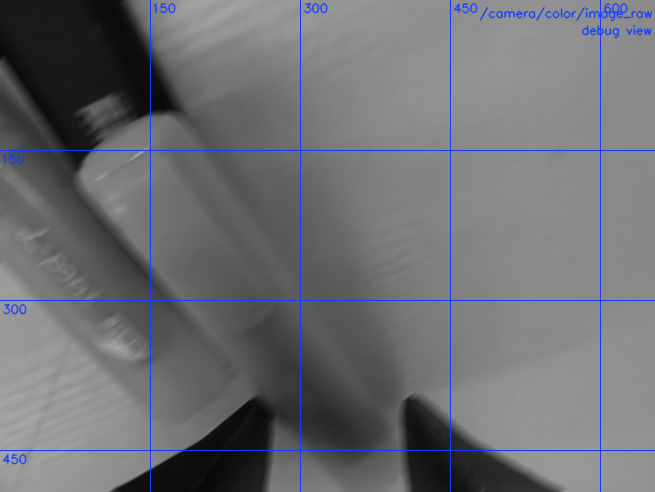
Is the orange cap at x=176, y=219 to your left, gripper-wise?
yes
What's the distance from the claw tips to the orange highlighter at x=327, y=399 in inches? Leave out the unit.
0.8
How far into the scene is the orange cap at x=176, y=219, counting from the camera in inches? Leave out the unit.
3.9
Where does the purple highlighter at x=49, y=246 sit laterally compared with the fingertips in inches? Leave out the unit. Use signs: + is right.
-2.4
